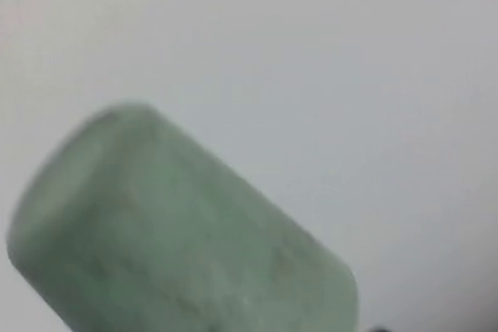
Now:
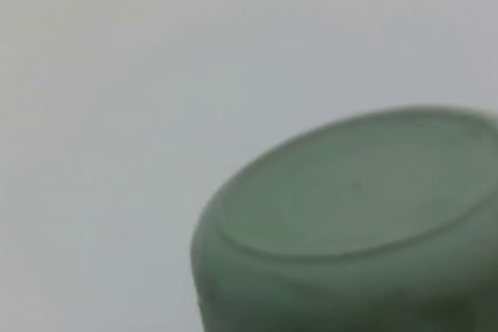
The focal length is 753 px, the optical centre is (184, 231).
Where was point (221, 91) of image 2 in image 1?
[150, 68]
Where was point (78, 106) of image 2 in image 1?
[21, 125]
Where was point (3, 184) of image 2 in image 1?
out of view
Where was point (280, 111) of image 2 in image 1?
[214, 68]
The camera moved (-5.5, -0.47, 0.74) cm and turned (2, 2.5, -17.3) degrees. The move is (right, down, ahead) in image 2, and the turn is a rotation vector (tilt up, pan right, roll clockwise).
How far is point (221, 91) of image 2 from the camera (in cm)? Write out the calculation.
Same point in image 1: (150, 68)
Lens distortion: small
With the camera's turn undone = (150, 68) rotated by (-2, -2.5, 17.3) degrees = (164, 87)
Disparity in x = 164 - 221 = -57 px
Pixels from centre = 164 - 184 = -20 px
Depth = (focal length * move right - pixels from centre * move ahead) / disparity = (753 * (-5.5) - (-20) * 0.74) / (-57) = (-4141.5 - (-14.8)) / (-57) = -4126.7 / (-57) = 72.4 cm
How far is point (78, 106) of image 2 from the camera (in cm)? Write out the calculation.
Same point in image 1: (21, 125)
Lens distortion: small
With the camera's turn undone = (21, 125) rotated by (-2, -2.5, 17.3) degrees = (23, 102)
Disparity in x = 23 - 78 = -55 px
Pixels from centre = 23 - 184 = -161 px
Depth = (focal length * move right - pixels from centre * move ahead) / disparity = (753 * (-5.5) - (-161) * 0.74) / (-55) = (-4141.5 - (-119.14)) / (-55) = -4022.36 / (-55) = 73.1 cm
